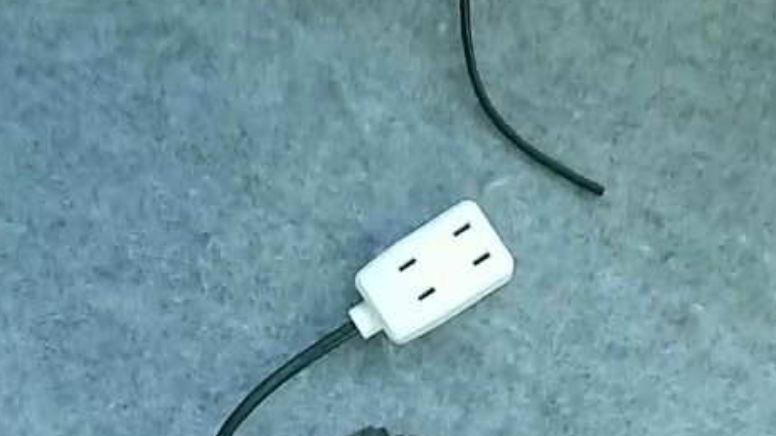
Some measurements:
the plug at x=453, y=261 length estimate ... 57 millimeters
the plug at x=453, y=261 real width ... 32 millimeters
